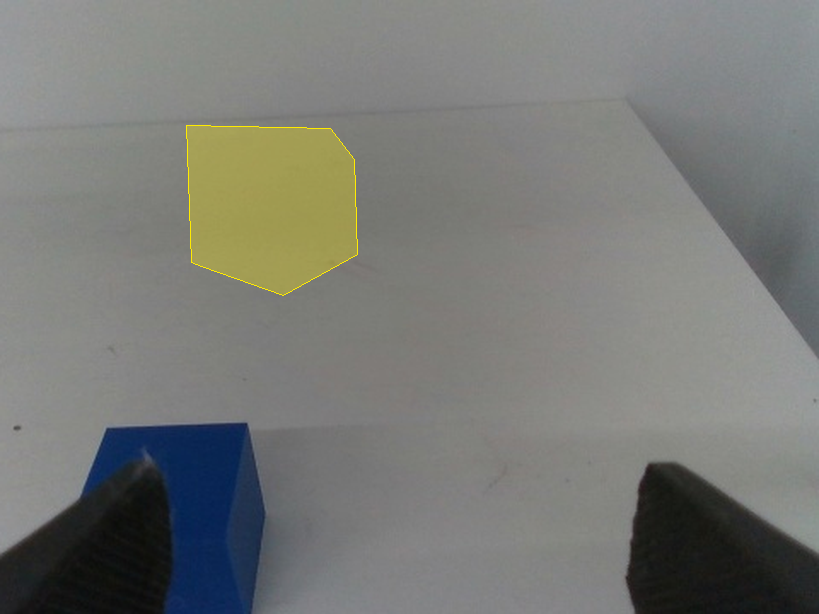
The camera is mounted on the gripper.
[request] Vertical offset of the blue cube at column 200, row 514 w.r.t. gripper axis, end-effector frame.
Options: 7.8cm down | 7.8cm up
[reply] 7.8cm down
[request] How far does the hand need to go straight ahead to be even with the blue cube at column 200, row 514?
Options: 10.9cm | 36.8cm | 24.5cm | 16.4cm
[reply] 10.9cm
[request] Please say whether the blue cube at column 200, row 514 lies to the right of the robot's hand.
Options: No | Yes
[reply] No
